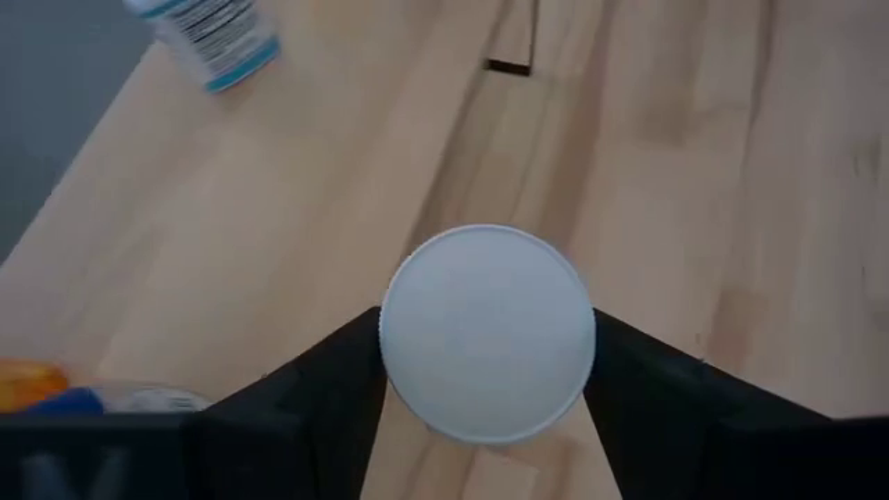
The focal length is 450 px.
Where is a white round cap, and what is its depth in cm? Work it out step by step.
Position in the image: (489, 320)
Edges: (412, 409), (563, 258)
Size in pixels = √((563 - 412)² + (409 - 258)²) = 214 px
Real size ≈ 4.3 cm
Distance from the camera = focal length · real size / size in pixels = 450 · 4.3 / 214 = 9.0 cm
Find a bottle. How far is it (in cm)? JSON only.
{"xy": [217, 34], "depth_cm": 21.7}
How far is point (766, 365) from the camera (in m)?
0.30
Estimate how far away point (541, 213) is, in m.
0.36
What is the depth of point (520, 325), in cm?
9.1
